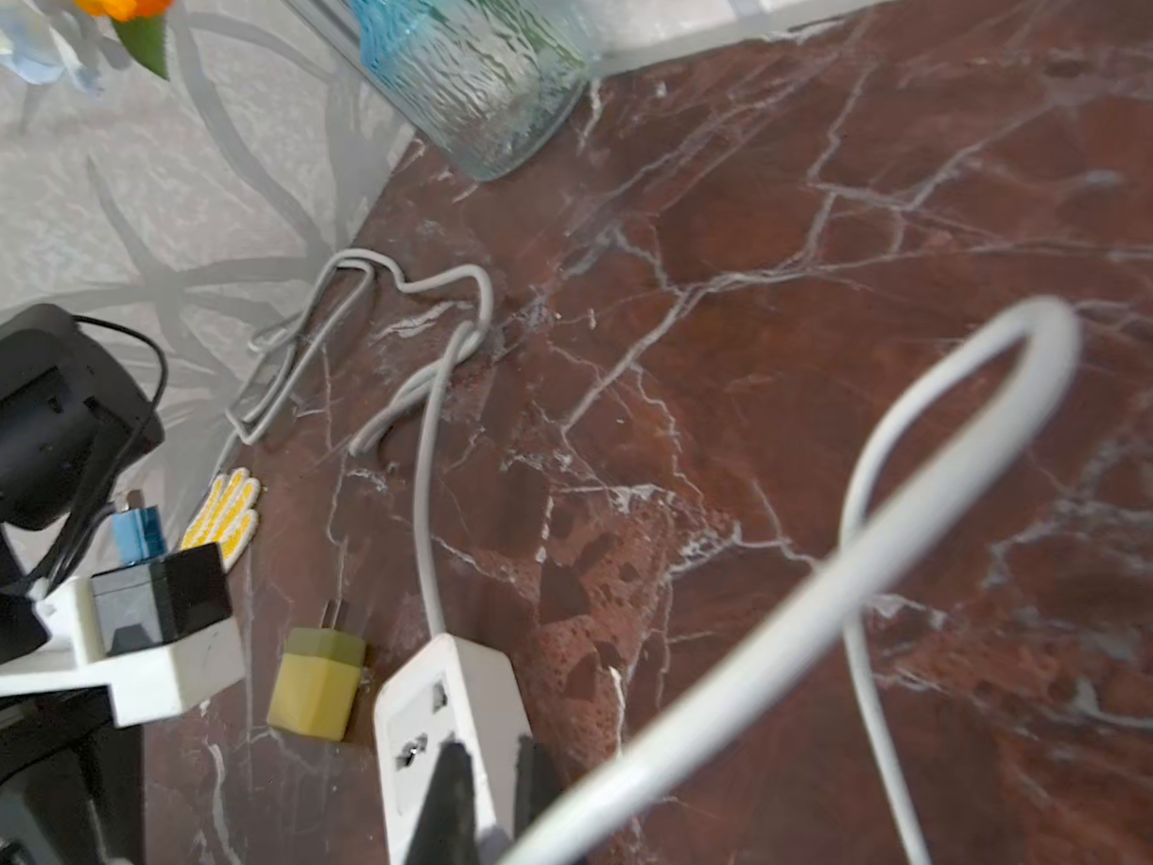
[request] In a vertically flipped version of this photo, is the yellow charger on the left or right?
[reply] left
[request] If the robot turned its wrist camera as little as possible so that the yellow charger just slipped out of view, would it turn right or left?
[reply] right
